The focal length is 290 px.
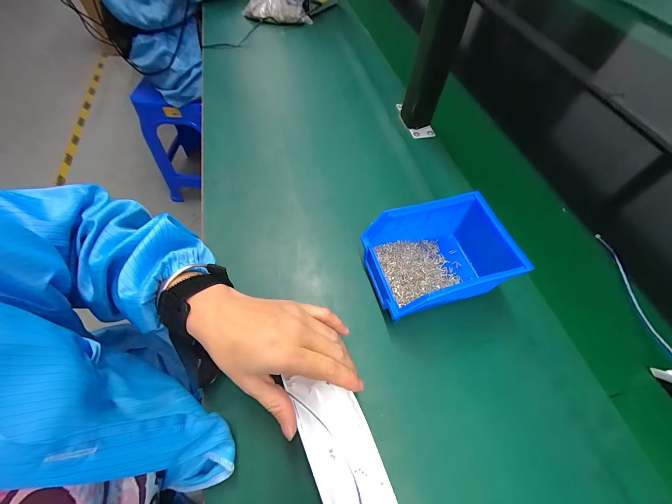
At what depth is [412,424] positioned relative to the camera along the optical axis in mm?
273

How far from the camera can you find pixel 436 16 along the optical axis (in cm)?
39.3

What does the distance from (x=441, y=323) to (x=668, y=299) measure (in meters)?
1.506

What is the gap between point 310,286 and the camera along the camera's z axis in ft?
1.110

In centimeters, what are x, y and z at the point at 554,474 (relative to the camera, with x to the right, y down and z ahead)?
(19.0, 19.3, 24.8)

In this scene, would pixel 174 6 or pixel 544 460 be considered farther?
pixel 174 6

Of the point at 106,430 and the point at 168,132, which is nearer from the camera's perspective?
the point at 106,430

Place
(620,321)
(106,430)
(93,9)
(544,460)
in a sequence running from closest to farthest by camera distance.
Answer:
(106,430)
(544,460)
(620,321)
(93,9)

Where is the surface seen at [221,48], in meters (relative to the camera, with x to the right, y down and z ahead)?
(-0.253, -0.448, 0.628)

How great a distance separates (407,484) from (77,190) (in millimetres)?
404

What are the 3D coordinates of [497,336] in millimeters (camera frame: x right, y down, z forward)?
(179, 94, 315)

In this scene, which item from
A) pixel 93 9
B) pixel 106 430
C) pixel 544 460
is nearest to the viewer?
pixel 106 430

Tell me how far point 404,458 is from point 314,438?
8.8cm

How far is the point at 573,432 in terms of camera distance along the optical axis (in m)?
0.267

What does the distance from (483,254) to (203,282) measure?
0.311 meters

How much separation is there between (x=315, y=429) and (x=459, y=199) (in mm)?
275

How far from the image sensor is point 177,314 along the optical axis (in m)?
0.230

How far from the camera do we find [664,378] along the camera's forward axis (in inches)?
11.63

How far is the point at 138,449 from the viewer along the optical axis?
0.174 m

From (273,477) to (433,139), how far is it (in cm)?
51.6

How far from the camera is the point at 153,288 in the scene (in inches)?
9.30

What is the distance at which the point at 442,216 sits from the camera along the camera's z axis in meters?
0.339
